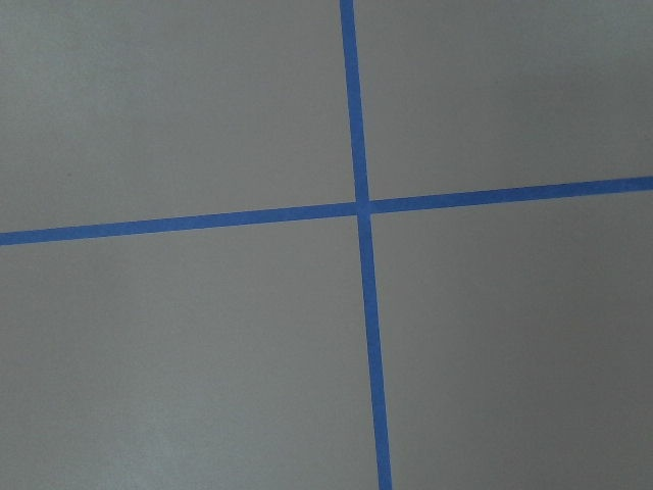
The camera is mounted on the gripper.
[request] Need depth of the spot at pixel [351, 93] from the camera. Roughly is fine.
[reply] 35 cm
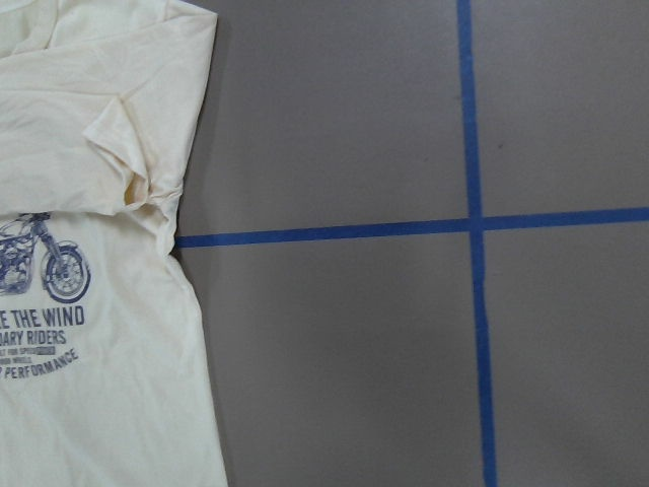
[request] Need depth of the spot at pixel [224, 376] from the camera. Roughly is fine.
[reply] 38 cm
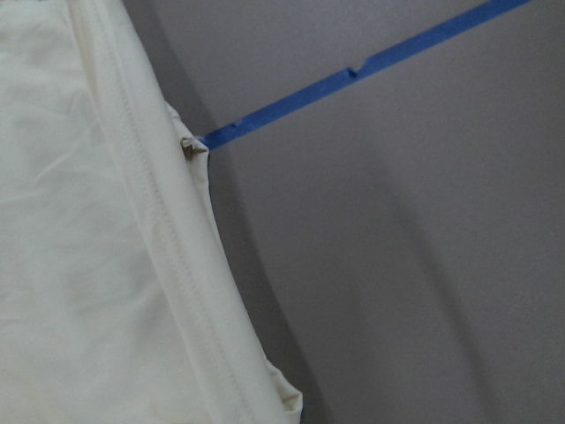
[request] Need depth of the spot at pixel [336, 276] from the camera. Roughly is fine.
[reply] 23 cm
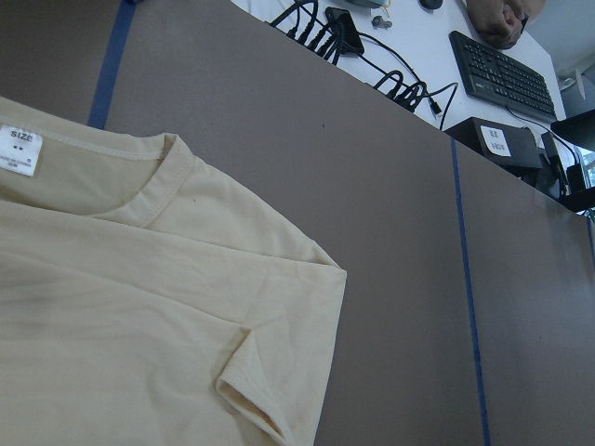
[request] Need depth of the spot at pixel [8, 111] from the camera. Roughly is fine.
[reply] 24 cm
